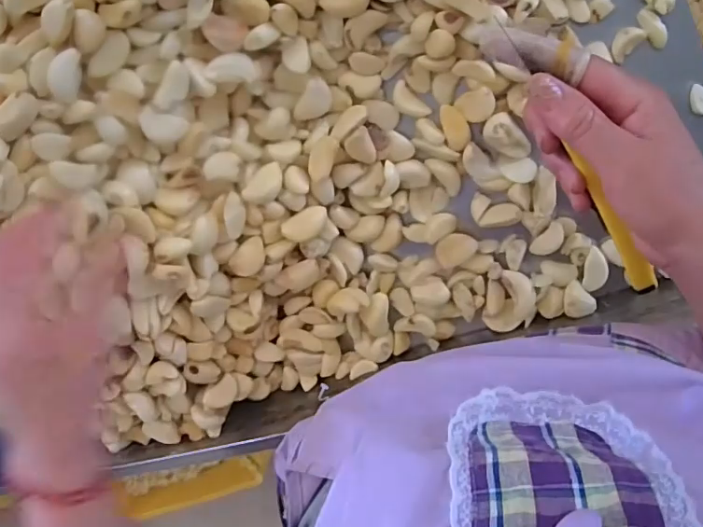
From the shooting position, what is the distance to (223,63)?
326 mm

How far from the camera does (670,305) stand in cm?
34.5

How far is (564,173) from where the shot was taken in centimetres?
27.7

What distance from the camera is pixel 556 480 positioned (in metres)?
0.187

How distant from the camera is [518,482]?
0.188 meters

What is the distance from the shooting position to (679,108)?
328 millimetres
